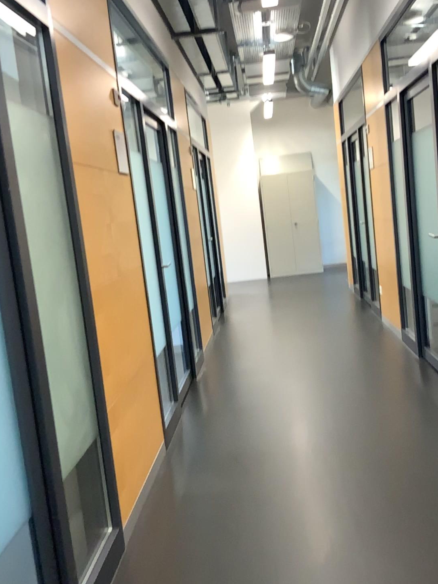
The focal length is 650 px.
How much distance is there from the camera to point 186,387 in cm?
467

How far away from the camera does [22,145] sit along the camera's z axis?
2265 mm

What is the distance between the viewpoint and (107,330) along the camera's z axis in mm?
2807

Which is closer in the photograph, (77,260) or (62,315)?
(62,315)

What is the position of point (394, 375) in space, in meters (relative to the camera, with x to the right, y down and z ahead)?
(1.29, 0.62, 4.72)

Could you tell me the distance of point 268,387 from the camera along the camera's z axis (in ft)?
15.5

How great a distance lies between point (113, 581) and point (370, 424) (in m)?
1.89

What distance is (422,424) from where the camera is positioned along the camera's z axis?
3694 millimetres

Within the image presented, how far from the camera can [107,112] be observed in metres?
3.21

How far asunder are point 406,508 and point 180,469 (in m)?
1.25

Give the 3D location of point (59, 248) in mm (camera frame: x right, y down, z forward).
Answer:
(-590, -160, 2413)

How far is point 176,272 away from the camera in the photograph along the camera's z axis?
4.59m

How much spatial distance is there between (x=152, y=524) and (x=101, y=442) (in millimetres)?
517

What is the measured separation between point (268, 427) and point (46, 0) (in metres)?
2.60

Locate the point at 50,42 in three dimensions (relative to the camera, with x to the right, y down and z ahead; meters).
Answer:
(-0.64, -0.94, 2.46)

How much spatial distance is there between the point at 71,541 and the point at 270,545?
84 centimetres

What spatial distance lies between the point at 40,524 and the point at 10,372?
47 cm

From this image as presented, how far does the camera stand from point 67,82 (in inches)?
101

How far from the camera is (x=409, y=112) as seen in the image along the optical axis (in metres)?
4.53
